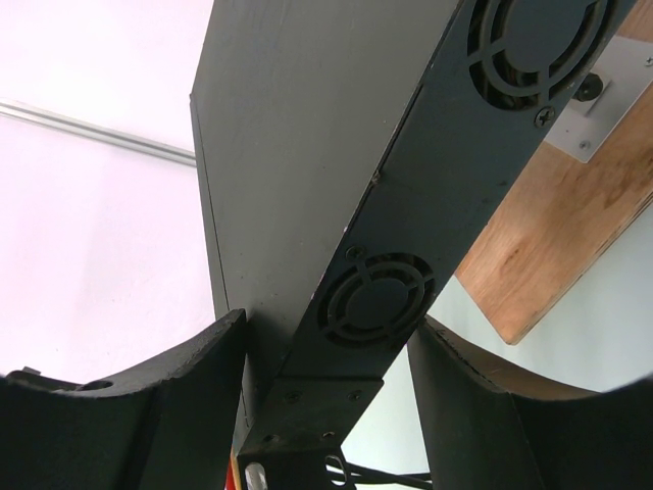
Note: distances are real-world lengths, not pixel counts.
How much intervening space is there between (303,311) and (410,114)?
6.1cm

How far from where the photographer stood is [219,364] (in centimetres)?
11.6

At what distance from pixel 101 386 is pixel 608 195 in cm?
38.6

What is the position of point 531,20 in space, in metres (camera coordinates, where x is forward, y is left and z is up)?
(0.083, -0.042, 0.047)

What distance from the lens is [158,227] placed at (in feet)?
3.206

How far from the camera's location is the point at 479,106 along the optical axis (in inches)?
3.61

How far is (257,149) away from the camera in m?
0.184

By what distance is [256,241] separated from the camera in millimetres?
164

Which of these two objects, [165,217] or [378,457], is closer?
[378,457]

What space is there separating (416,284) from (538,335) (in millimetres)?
309

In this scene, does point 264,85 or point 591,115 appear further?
point 591,115

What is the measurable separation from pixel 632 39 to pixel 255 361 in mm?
408

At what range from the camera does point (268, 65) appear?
7.57 inches

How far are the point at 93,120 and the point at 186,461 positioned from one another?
1.037 metres

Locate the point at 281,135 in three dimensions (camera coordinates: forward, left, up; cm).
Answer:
(15.8, 2.0, 4.4)

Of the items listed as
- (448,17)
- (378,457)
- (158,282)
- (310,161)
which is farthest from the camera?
(158,282)

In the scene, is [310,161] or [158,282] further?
[158,282]

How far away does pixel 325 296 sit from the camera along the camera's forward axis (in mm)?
113

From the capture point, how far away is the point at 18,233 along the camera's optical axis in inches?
32.90

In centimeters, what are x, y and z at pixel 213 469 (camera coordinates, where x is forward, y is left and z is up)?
(11.1, 3.3, -6.2)

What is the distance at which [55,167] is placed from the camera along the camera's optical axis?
2.920 feet

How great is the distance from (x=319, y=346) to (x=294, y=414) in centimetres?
3.4

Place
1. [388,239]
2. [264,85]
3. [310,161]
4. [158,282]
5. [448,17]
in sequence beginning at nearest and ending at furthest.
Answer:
[448,17] → [388,239] → [310,161] → [264,85] → [158,282]
